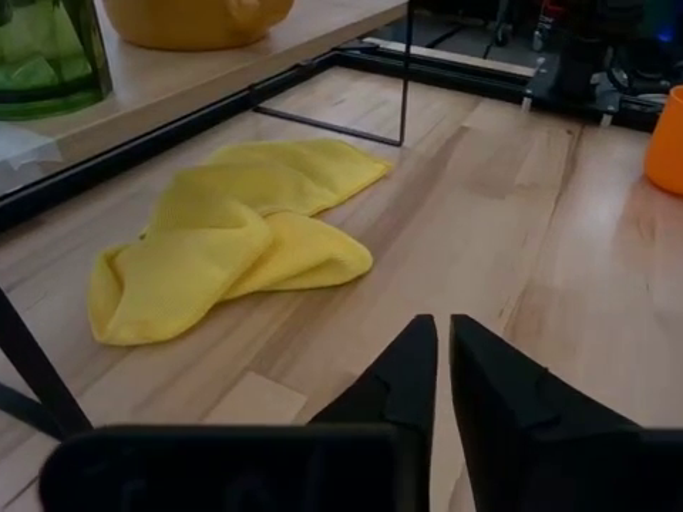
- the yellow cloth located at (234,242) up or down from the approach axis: Down.
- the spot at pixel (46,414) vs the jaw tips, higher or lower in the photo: Lower.
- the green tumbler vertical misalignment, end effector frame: 6.7 cm up.
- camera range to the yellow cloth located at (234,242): 29.8 cm.
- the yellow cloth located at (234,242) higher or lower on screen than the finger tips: Higher.
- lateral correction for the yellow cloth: 12.2 cm to the left.
